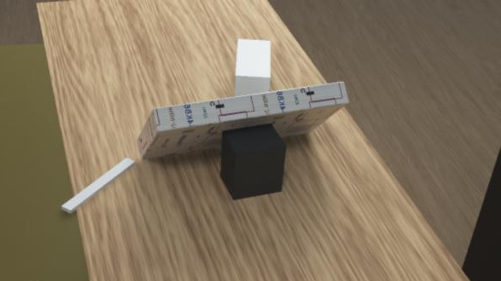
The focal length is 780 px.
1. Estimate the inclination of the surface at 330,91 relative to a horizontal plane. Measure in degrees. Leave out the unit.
42
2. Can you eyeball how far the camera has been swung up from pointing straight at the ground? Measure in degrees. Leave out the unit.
56
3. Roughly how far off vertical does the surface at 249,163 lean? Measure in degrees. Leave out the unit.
0
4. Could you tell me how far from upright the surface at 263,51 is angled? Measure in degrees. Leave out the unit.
90
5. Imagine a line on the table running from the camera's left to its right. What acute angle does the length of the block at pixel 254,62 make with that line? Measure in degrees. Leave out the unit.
89
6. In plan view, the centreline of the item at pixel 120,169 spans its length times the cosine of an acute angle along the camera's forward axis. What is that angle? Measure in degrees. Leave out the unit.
29
